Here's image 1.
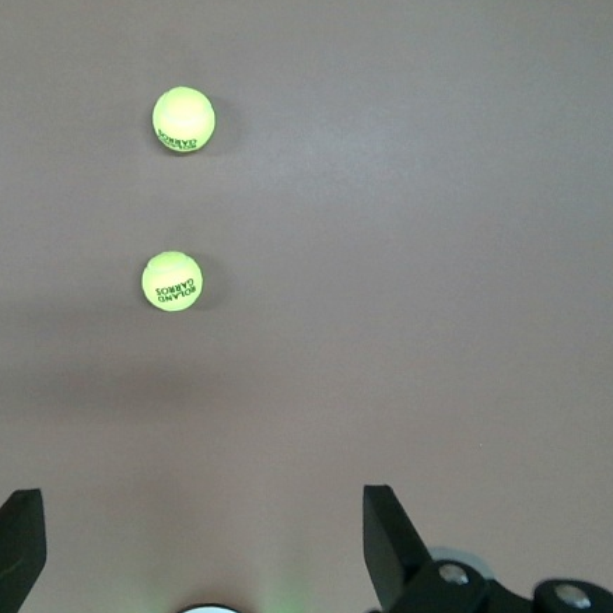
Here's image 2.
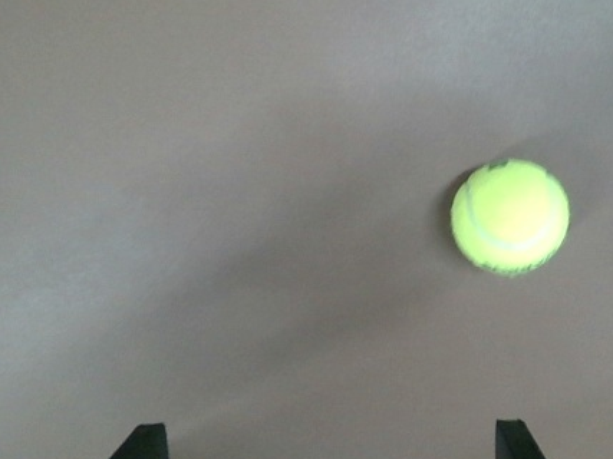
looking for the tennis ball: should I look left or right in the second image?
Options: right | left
right
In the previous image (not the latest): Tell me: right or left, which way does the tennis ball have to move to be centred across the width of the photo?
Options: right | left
right
